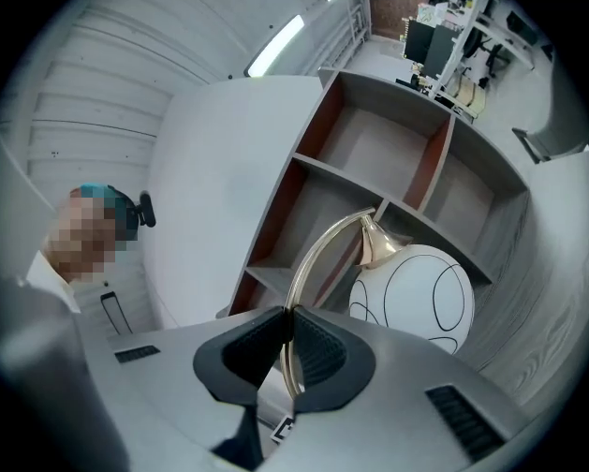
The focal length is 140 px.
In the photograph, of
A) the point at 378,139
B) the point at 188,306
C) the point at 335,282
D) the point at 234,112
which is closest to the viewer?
the point at 335,282

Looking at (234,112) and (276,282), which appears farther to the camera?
(234,112)

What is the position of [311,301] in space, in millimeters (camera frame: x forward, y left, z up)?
(371, -47, -181)

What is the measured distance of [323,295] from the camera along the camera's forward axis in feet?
0.989

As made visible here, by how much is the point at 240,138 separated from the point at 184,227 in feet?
1.976

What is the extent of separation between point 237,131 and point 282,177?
419 mm

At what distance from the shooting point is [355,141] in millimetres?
348

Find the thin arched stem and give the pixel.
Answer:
[298,275]

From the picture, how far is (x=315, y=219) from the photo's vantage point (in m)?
0.428

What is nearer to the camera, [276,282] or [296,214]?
[276,282]

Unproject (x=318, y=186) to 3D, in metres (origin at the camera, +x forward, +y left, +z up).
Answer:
(0.410, -0.073, 0.149)

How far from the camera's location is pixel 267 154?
45.3 centimetres

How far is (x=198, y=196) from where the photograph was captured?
0.626 metres

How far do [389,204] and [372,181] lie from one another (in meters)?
0.126

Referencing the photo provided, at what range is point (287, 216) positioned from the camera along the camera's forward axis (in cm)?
45.7

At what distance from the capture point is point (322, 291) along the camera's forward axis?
1.136ft

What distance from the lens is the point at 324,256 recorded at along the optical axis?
43.2 cm
